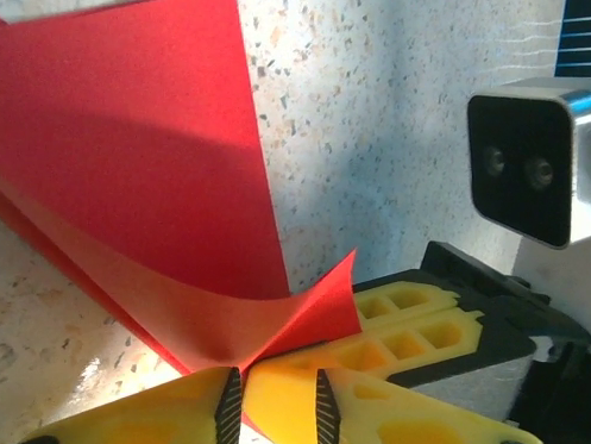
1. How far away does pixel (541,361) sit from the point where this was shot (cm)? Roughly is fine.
12 cm.
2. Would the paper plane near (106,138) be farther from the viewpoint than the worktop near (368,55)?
No.
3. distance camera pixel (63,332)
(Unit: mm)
86 mm.
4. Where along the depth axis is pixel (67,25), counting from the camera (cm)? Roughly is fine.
8 cm.
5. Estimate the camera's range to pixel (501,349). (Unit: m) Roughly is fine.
0.11 m.
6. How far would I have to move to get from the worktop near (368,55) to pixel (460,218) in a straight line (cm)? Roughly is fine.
17 cm.
